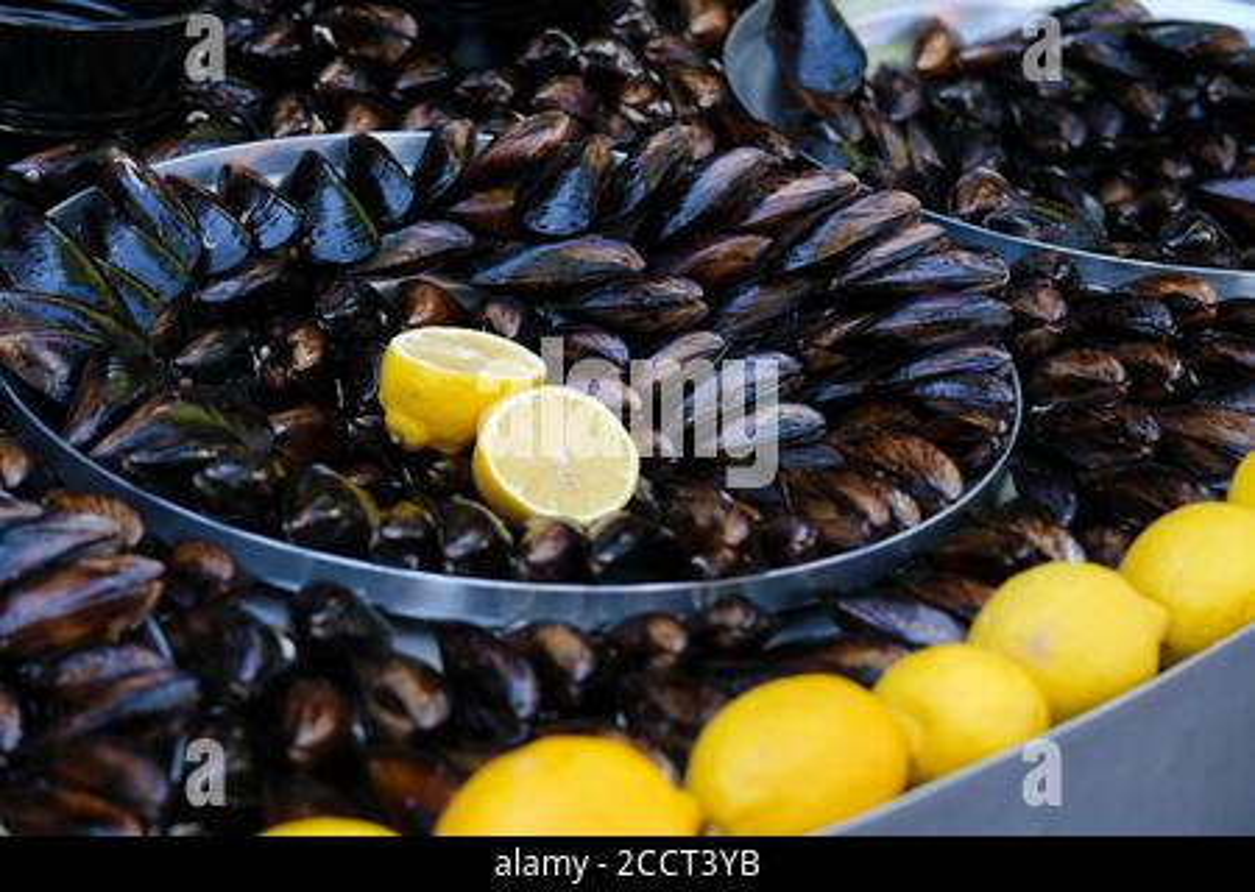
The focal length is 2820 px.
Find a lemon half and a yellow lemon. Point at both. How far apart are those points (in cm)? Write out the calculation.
Lemon half: at (450, 383), depth: about 103.6 cm
Yellow lemon: at (570, 795), depth: about 86.5 cm
Difference in the image plane: about 13.9 cm
Depth difference = 103.6 - 86.5 = 17.1 cm
Total distance = sqrt(difference in the image plane^2 + depth difference^2) = sqrt(13.9^2 + 17.1^2) = 22.0 cm
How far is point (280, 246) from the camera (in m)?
1.125
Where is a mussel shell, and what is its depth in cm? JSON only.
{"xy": [561, 266], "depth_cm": 112.1}
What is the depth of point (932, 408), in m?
1.111
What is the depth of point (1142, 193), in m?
1.388
